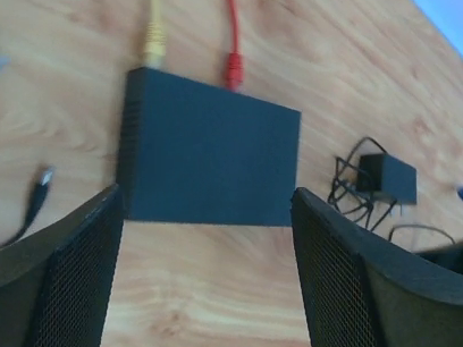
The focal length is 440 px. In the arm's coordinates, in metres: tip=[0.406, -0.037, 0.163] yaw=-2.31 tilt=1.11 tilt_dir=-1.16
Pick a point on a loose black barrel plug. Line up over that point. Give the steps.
Loose black barrel plug: at (41, 188)
Going straight down, the gripper lands at: (50, 191)
Offset right in the picture ≈ -0.006 m
Offset up in the picture ≈ 0.002 m
Picture right, in the arm's axes = (cos(yaw), sin(yaw)) = (cos(-2.31), sin(-2.31)) = (-0.674, -0.739)
Picture up, in the arm's axes = (-sin(yaw), cos(yaw)) = (0.739, -0.674)
Move = offset right * picture right + offset up * picture up = -0.006 * (-0.674, -0.739) + 0.002 * (0.739, -0.674) = (0.006, 0.003) m
Target = tip + move = (0.406, -0.037) + (0.006, 0.003) = (0.412, -0.034) m
Distance to move = sqrt(0.006^2 + 0.003^2) = 0.007 m
Lined up before the move (within 0.02 m)? 0.007 < 0.02, so yes
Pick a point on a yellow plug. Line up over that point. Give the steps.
Yellow plug: at (153, 48)
Going straight down, the gripper lands at: (50, 191)
Offset right in the picture ≈ 0.061 m
Offset up in the picture ≈ 0.096 m
Picture right, in the arm's axes = (cos(yaw), sin(yaw)) = (cos(-2.31), sin(-2.31)) = (-0.674, -0.739)
Picture up, in the arm's axes = (-sin(yaw), cos(yaw)) = (0.739, -0.674)
Move = offset right * picture right + offset up * picture up = 0.061 * (-0.674, -0.739) + 0.096 * (0.739, -0.674) = (0.030, -0.110) m
Target = tip + move = (0.406, -0.037) + (0.030, -0.110) = (0.436, -0.147) m
Distance to move = sqrt(0.030^2 + (-0.110)^2) = 0.114 m
Lined up before the move (within 0.02 m)? 0.114 >= 0.02, so no
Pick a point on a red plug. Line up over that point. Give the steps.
Red plug: at (235, 72)
Going straight down, the gripper lands at: (50, 191)
Offset right in the picture ≈ 0.137 m
Offset up in the picture ≈ 0.092 m
Picture right, in the arm's axes = (cos(yaw), sin(yaw)) = (cos(-2.31), sin(-2.31)) = (-0.674, -0.739)
Picture up, in the arm's axes = (-sin(yaw), cos(yaw)) = (0.739, -0.674)
Move = offset right * picture right + offset up * picture up = 0.137 * (-0.674, -0.739) + 0.092 * (0.739, -0.674) = (-0.024, -0.163) m
Target = tip + move = (0.406, -0.037) + (-0.024, -0.163) = (0.382, -0.200) m
Distance to move = sqrt((-0.024)^2 + (-0.163)^2) = 0.165 m
Lined up before the move (within 0.02 m)? 0.165 >= 0.02, so no
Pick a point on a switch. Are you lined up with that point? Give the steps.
Switch: at (208, 162)
Going straight down, the gripper lands at: (50, 191)
Offset right in the picture ≈ 0.102 m
Offset up in the picture ≈ 0.020 m
Picture right, in the arm's axes = (cos(yaw), sin(yaw)) = (cos(-2.31), sin(-2.31)) = (-0.674, -0.739)
Picture up, in the arm's axes = (-sin(yaw), cos(yaw)) = (0.739, -0.674)
Move = offset right * picture right + offset up * picture up = 0.102 * (-0.674, -0.739) + 0.020 * (0.739, -0.674) = (-0.054, -0.089) m
Target = tip + move = (0.406, -0.037) + (-0.054, -0.089) = (0.352, -0.126) m
Distance to move = sqrt((-0.054)^2 + (-0.089)^2) = 0.104 m
Lined up (within 0.02 m)? 0.104 >= 0.02, so no
